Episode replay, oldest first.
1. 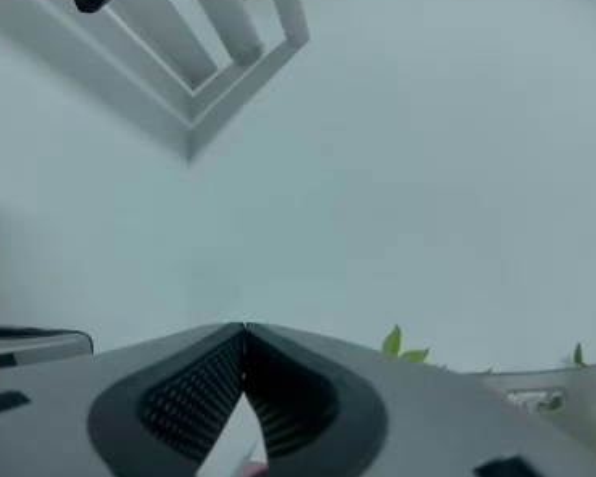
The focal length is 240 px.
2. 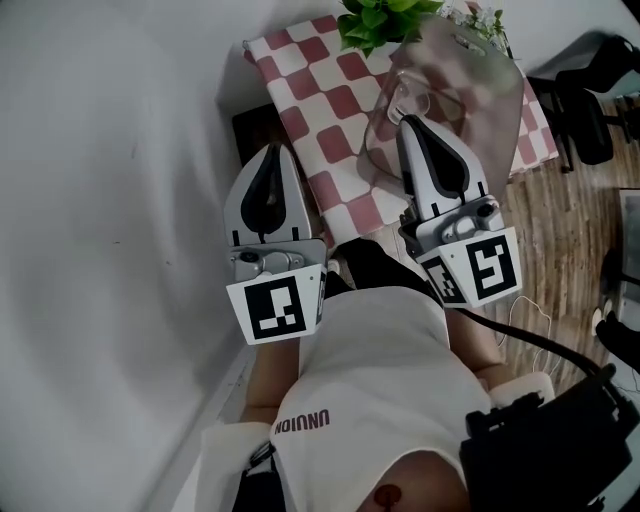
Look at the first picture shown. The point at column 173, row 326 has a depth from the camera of 62 cm.
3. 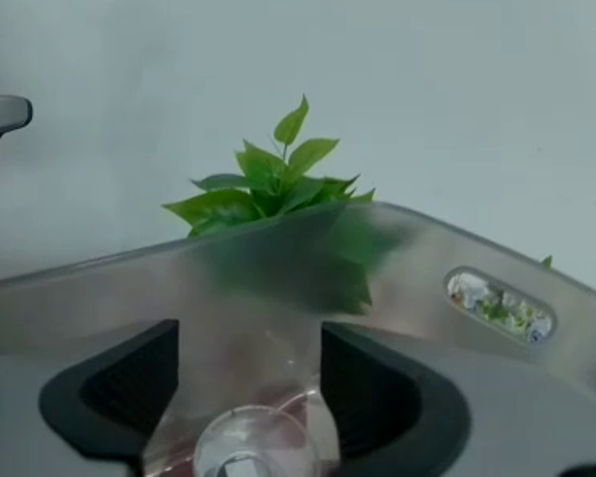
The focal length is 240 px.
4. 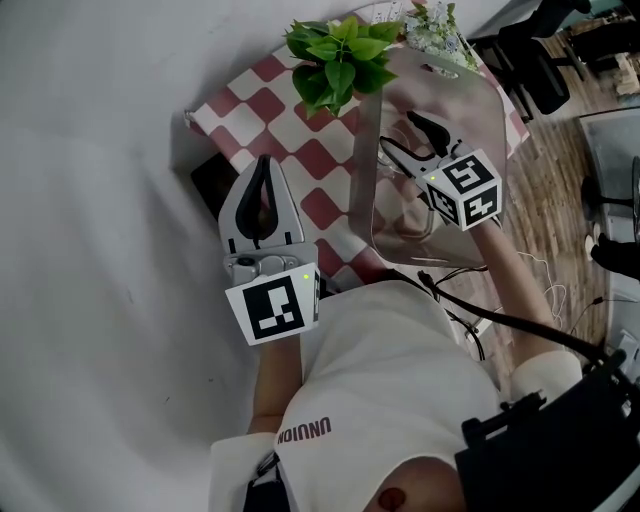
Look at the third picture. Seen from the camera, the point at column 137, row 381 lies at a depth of 6 cm.
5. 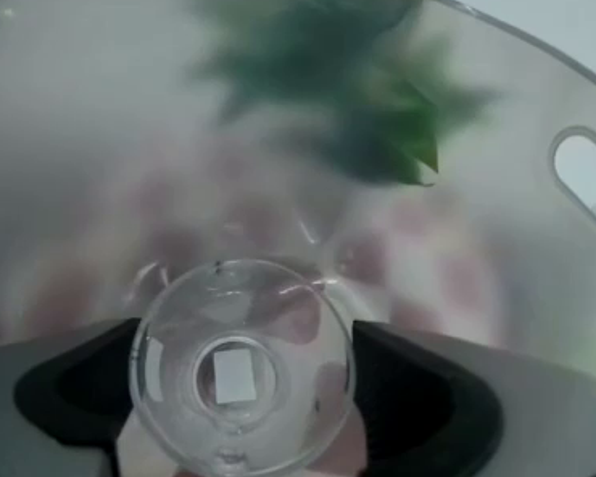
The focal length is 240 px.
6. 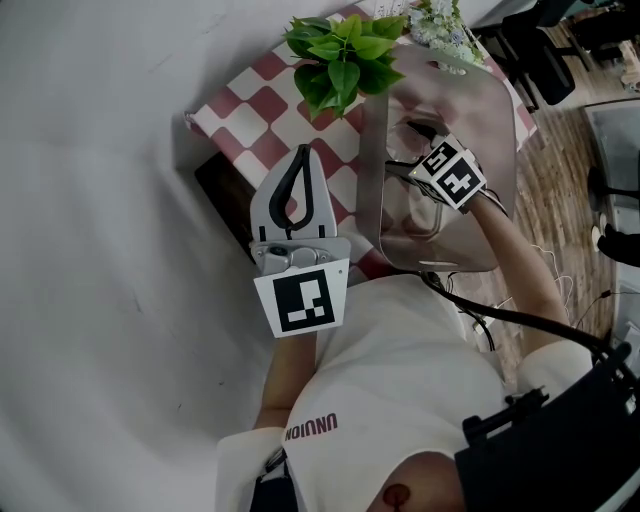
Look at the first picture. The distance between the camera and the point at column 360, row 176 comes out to 65 cm.
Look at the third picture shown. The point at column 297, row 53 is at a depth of 36 cm.
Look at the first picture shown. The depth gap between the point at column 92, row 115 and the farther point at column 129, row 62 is 12 cm.
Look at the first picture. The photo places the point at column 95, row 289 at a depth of 40 cm.
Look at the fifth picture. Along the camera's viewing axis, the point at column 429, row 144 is 14 cm out.
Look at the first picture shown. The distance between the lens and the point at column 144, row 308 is 53 cm.
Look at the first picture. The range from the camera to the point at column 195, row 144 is 81 cm.
